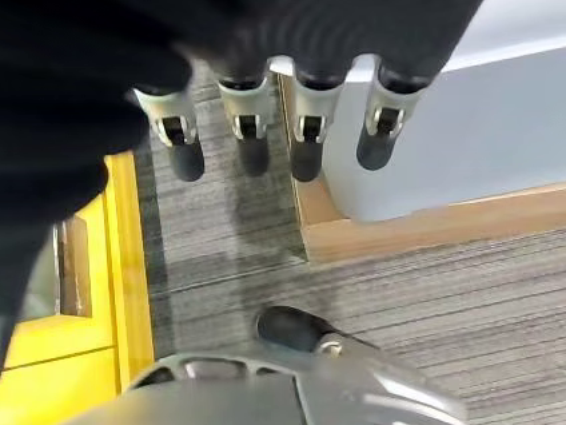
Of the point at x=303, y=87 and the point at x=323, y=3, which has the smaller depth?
The closer one is the point at x=323, y=3.
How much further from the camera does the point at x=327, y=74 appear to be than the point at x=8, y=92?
The point at x=327, y=74 is 6.4 centimetres farther back.
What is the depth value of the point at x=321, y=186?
Somewhere near 51.1 centimetres.
